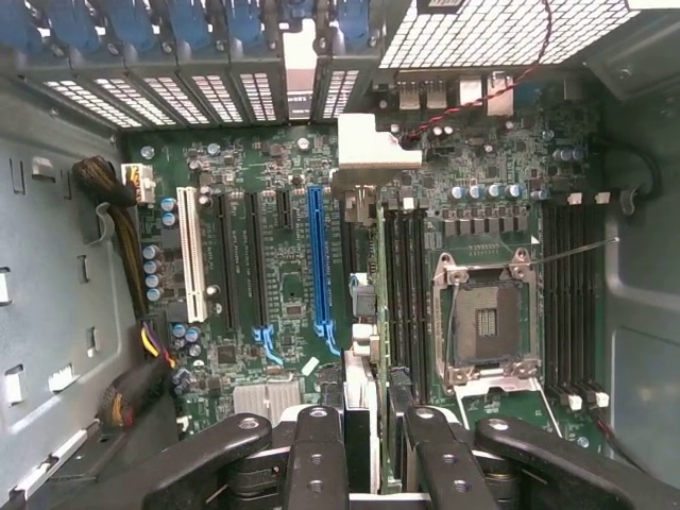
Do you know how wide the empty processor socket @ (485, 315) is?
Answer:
Roughly 4.8 cm
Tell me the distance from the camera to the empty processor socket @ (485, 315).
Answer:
Roughly 29.5 cm
